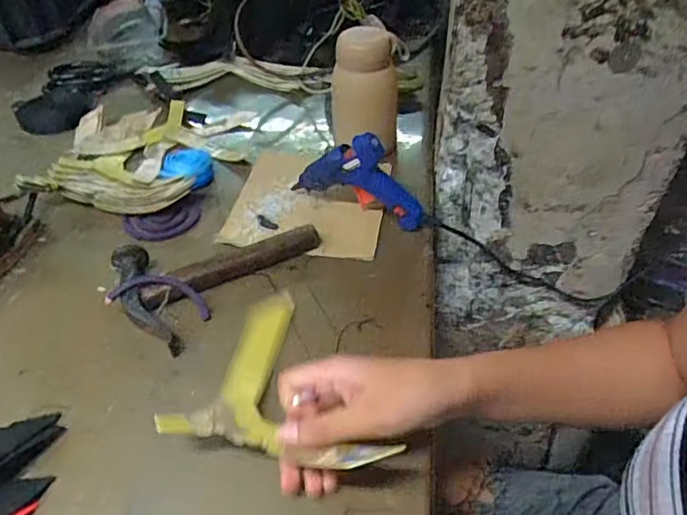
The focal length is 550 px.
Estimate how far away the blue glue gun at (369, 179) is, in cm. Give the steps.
Edges: (300, 173), (427, 220)
Real size ≈ 13.3 cm
Size in pixels = sqrt((427 - 300)^2 + (220 - 173)^2) = 135 px
Distance = focal length * real size / size in pixels = 550 * 13.3 / 135 = 54.2 cm
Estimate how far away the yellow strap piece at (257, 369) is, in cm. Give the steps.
Edges: (252, 304), (372, 463)
Real size ≈ 14.6 cm
Size in pixels = sqrt((372 - 252)^2 + (463 - 304)^2) = 199 px
Distance = focal length * real size / size in pixels = 550 * 14.6 / 199 = 40.4 cm
